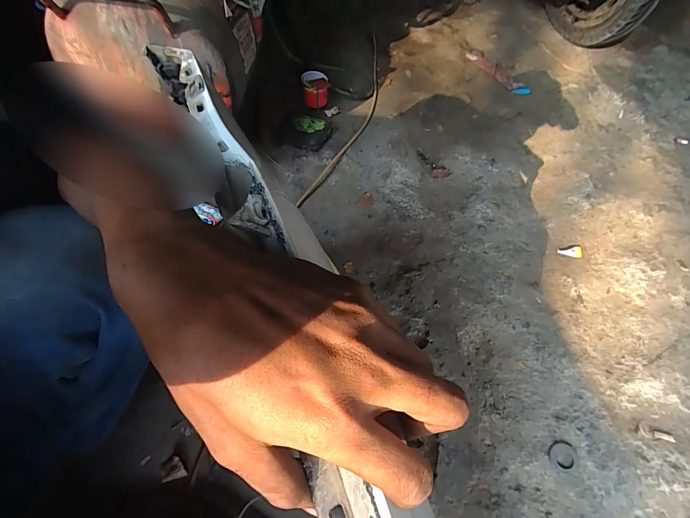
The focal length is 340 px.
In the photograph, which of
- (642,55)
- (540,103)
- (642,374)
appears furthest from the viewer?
(642,55)

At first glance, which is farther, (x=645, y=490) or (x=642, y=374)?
(x=642, y=374)

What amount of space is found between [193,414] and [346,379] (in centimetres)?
6.6

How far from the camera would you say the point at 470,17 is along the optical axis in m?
1.264

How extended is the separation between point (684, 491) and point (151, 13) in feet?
3.507

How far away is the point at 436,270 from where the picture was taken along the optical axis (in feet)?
2.362

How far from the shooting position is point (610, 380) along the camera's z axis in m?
0.618

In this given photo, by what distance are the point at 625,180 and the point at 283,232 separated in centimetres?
103.2

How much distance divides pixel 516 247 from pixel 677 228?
1.269 ft

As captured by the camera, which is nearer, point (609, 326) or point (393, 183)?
point (609, 326)

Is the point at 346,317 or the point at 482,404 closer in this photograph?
the point at 346,317

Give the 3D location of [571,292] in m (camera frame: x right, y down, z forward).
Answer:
(0.476, 0.071, 0.708)

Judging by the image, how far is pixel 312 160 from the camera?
2.951 feet

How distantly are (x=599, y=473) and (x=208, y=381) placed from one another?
680 mm

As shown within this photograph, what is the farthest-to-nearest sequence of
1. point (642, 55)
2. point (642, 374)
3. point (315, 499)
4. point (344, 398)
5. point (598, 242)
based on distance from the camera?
point (642, 55), point (598, 242), point (642, 374), point (315, 499), point (344, 398)

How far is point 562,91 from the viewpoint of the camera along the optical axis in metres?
1.045

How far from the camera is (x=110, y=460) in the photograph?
549 millimetres

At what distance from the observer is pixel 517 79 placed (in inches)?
42.34

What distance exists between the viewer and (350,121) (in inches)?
37.27

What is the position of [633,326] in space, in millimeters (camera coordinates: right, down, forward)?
(573, 134, 671)

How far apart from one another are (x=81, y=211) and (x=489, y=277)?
0.692 meters

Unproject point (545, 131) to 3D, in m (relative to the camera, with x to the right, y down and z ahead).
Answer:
(0.578, -0.366, 0.966)

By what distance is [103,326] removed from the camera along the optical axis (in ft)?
0.795
